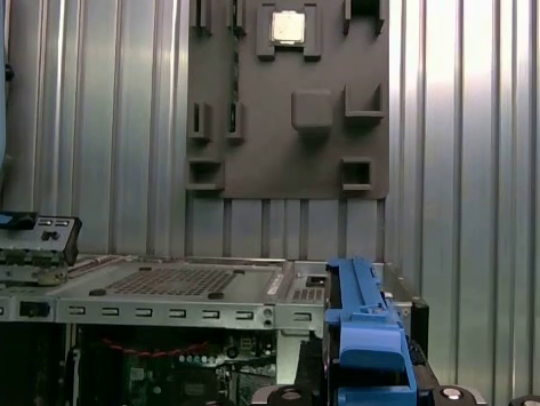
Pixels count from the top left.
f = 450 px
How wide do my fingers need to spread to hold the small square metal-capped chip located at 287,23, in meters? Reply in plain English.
The width across the small square metal-capped chip located at 287,23 works out to 0.032 m.

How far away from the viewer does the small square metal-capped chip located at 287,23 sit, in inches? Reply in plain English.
The z-distance from the camera to the small square metal-capped chip located at 287,23 is 17.8 in.

